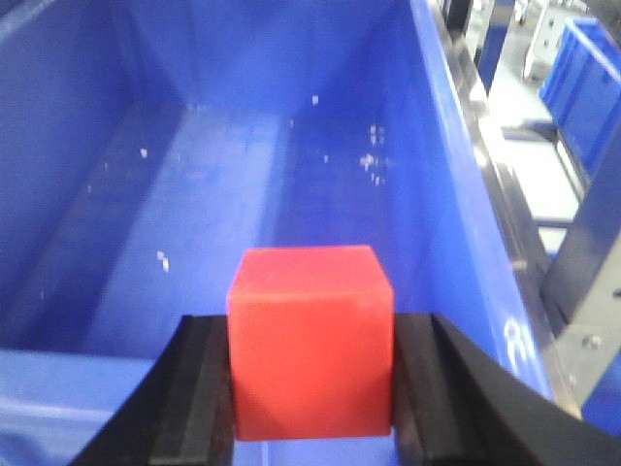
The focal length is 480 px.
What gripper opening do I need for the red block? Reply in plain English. Looks like 0.03 metres.
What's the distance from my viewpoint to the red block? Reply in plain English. Around 0.10 metres.
